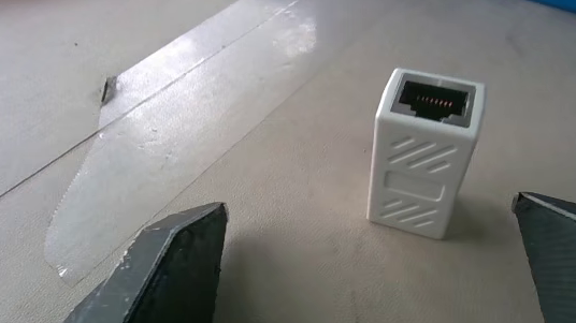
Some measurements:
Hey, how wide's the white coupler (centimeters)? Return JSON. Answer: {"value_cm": 2.0}
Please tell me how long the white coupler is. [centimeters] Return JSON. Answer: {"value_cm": 3.7}
